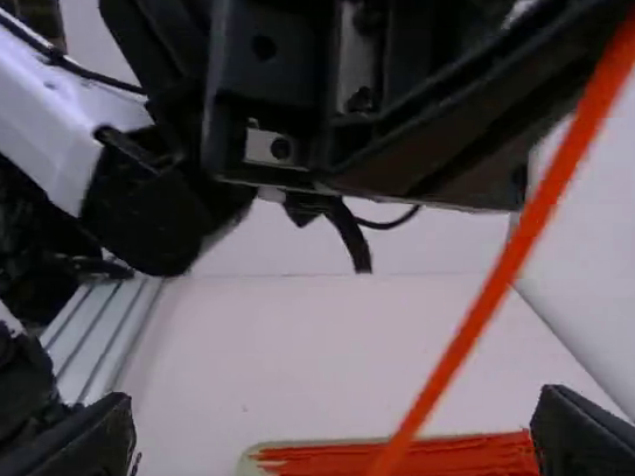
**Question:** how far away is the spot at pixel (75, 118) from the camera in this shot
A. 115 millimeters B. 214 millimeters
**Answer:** B

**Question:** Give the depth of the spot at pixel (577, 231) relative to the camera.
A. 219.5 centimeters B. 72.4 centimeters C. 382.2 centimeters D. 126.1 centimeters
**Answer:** B

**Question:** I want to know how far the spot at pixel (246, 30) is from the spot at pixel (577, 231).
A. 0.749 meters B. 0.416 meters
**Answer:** A

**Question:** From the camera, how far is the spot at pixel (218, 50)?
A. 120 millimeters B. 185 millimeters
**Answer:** A

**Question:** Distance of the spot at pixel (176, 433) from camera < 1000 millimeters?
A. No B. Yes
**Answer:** B

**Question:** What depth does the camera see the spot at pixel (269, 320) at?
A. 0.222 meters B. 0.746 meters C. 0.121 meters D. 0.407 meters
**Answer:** B

